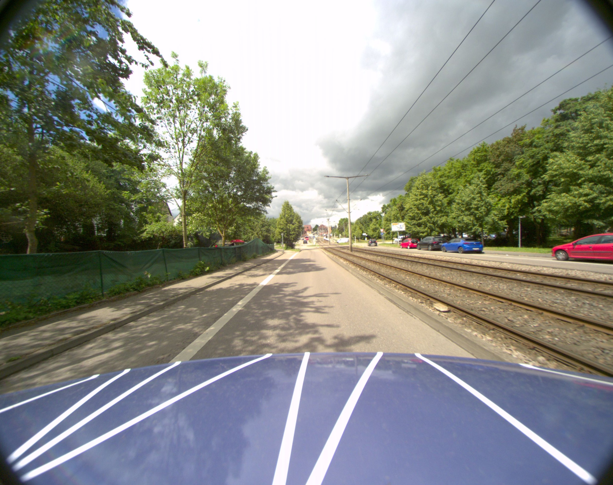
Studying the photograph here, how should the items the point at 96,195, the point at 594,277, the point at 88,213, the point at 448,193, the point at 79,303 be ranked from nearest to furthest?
the point at 79,303 < the point at 594,277 < the point at 96,195 < the point at 88,213 < the point at 448,193

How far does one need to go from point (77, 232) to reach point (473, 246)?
1485 inches

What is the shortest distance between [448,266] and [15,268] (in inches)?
642

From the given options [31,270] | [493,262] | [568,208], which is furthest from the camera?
[568,208]

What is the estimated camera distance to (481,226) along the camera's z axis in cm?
2253

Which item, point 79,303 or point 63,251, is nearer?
point 79,303

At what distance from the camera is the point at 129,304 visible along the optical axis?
6.07m

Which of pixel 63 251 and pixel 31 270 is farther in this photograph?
pixel 63 251

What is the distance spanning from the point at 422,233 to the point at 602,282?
25876mm

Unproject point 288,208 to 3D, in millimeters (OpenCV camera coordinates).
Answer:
(-3783, -6992, 41946)

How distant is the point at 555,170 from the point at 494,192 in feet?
44.6

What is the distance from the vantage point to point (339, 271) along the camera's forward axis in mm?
12027

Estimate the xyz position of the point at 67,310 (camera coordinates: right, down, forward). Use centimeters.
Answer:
(-562, 152, 504)

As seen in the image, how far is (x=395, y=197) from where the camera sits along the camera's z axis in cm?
5792

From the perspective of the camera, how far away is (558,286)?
6.84 meters

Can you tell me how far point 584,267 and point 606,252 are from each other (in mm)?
996

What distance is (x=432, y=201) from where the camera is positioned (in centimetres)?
3076

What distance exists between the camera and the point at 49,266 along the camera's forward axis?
4741mm

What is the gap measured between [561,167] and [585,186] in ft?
5.48

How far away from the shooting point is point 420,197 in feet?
101

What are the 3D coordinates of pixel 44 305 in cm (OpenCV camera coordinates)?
(-574, 131, 469)

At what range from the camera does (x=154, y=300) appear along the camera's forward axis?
643cm

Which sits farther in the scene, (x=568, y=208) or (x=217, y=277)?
(x=568, y=208)
